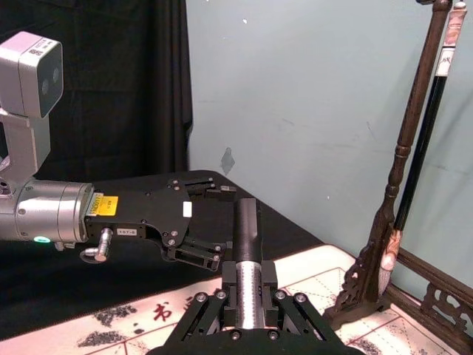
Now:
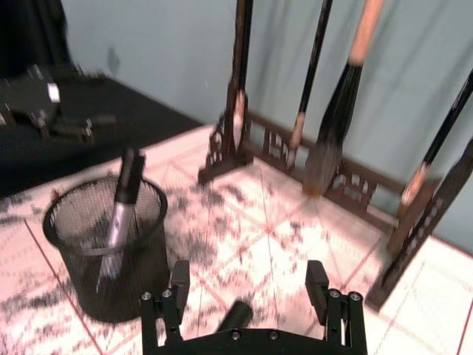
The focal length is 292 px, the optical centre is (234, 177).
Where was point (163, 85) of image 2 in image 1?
[278, 188]
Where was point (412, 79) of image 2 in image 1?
out of view
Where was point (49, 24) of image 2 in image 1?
[177, 127]
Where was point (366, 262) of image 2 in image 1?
out of view
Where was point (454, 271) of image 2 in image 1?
out of view
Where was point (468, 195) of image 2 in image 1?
out of view
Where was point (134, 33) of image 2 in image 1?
[253, 137]
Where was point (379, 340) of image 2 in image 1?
out of view
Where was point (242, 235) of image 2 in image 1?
out of view
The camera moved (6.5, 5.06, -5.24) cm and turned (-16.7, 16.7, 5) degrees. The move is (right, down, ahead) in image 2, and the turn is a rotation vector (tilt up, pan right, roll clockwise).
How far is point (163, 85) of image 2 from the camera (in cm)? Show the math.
In image 1: (278, 188)
Lens distortion: small
Without the rotation = (278, 188) rotated by (16.7, -16.7, -5) degrees = (189, 101)
Parallax in x = 189 - 163 = 26 px
Pixels from centre = 189 - 234 = -45 px
Depth = (focal length · move right - pixels from centre · move ahead) / parallax = (292 · 6.5 - (-45) · (-5.24)) / 26 = (1898 - 235.8) / 26 = 1662.2 / 26 = 63.9 cm
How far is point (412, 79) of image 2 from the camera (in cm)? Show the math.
In image 1: out of view, so can't triangulate
Depth ≈ 32.7 cm
